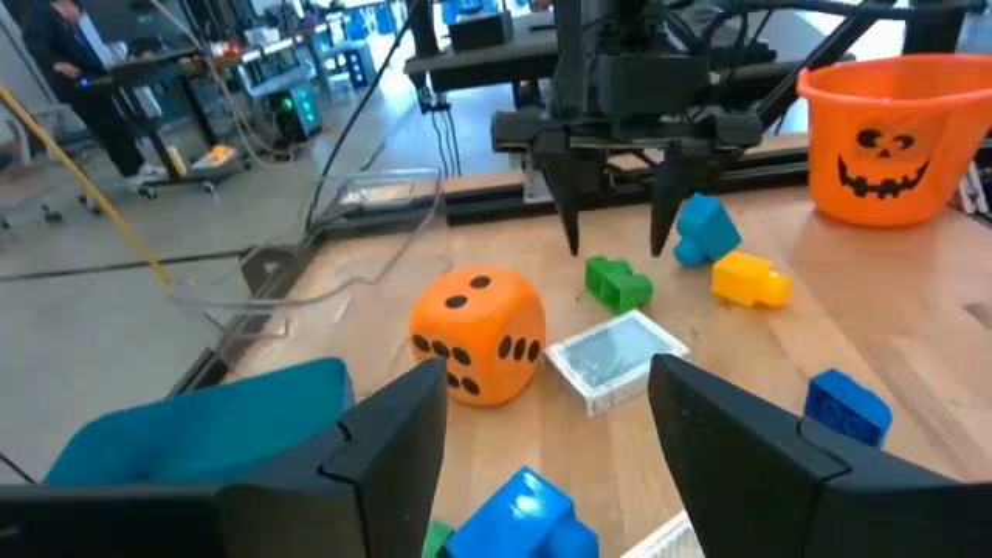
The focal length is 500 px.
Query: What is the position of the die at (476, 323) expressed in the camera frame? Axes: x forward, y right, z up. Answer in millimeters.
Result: 345, -16, -27
